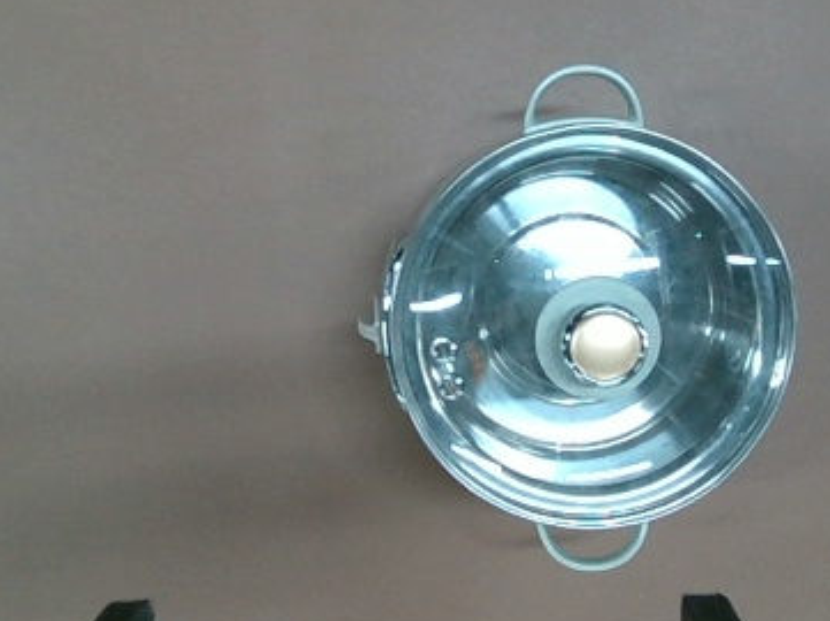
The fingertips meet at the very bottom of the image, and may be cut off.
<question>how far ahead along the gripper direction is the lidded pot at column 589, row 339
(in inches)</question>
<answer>The lidded pot at column 589, row 339 is 12.1 inches ahead.</answer>
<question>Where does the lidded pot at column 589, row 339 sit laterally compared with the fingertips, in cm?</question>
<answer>7.2 centimetres to the right, approximately.</answer>
